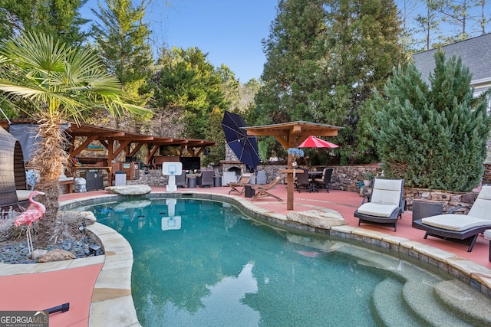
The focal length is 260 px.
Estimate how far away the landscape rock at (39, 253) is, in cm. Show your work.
Edges: (32, 258), (47, 249)
Actual size ~ 25.8 cm
Size in the image = sqrt((47 - 32)**2 + (258 - 249)**2) = 17 px
Distance from the camera = focal length * actual size / size in the image = 260 * 25.8 / 17 = 394.6 cm
